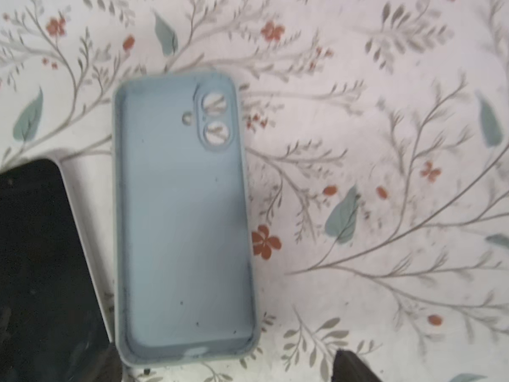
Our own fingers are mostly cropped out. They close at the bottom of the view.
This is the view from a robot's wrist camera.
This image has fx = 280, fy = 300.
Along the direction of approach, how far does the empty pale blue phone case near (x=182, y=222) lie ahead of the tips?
Around 8.1 cm to go.
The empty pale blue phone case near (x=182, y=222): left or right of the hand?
Left!
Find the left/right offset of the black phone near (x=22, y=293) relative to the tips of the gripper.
10.7 cm to the left to line up with the black phone near (x=22, y=293).
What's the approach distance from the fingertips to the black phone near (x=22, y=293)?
Roughly 5.3 cm.
